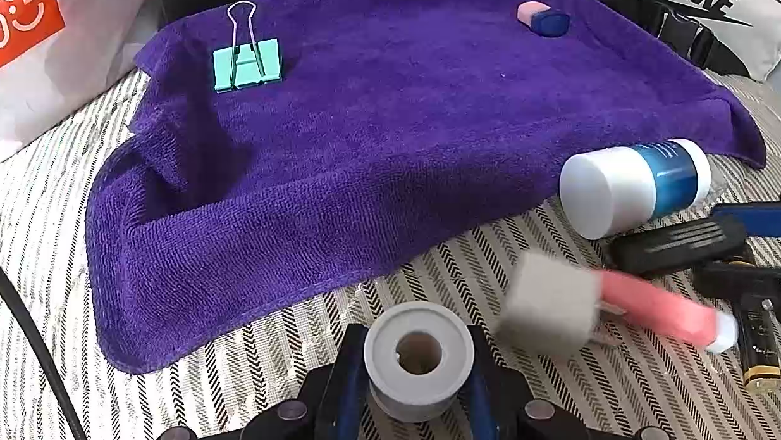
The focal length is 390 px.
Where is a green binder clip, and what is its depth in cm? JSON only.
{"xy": [248, 65], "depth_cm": 20.0}
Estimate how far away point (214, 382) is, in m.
0.114
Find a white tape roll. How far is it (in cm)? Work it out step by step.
Position in the image: (417, 351)
Endpoints: (367, 373), (474, 349)
Size in the image = √((474 − 367)² + (373 − 349)²) = 110 px
Physical size ≈ 2.8 cm
Distance = focal length × physical size / size in the image = 390 × 2.8 / 110 = 9.9 cm
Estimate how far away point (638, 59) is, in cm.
23.7
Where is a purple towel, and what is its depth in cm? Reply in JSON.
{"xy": [420, 116], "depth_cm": 19.0}
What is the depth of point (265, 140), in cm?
17.8
